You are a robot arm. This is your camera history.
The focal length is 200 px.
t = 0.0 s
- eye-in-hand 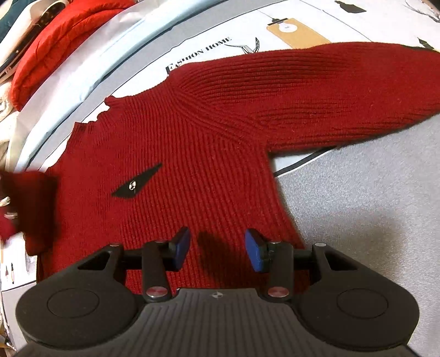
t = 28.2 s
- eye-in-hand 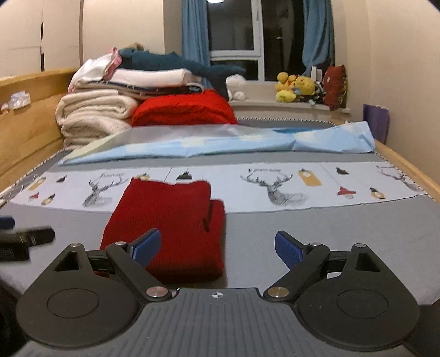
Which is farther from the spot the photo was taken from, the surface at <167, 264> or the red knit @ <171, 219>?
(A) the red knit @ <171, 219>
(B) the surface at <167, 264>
(A) the red knit @ <171, 219>

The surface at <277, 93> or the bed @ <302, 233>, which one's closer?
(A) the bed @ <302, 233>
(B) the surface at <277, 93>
(A) the bed @ <302, 233>

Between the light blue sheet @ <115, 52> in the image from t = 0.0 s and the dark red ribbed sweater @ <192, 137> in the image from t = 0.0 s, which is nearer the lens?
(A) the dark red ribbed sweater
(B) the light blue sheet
(A) the dark red ribbed sweater

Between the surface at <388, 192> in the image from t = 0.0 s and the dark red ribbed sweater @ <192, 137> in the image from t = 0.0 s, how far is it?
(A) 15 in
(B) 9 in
(B) 9 in

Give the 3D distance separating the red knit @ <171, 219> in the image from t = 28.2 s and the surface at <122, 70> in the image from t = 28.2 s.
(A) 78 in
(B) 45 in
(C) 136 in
(B) 45 in

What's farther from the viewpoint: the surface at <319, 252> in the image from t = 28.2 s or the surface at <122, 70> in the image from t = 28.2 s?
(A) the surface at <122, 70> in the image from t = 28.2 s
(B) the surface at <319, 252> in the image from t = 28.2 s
(A) the surface at <122, 70> in the image from t = 28.2 s

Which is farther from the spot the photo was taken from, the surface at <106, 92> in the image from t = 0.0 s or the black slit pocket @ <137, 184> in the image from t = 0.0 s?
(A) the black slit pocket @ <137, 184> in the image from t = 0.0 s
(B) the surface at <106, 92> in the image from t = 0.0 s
(B) the surface at <106, 92> in the image from t = 0.0 s

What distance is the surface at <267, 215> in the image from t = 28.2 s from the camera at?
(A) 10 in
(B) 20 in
(B) 20 in

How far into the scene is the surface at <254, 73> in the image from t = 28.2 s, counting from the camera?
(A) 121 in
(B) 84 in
(B) 84 in

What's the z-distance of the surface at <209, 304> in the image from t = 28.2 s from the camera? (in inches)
2 in.

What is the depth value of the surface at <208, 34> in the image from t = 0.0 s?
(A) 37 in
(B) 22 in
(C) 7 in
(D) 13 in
(D) 13 in

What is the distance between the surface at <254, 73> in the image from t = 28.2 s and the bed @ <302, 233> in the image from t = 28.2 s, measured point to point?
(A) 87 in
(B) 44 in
(A) 87 in

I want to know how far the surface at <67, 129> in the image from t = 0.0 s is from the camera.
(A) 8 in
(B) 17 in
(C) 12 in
(B) 17 in

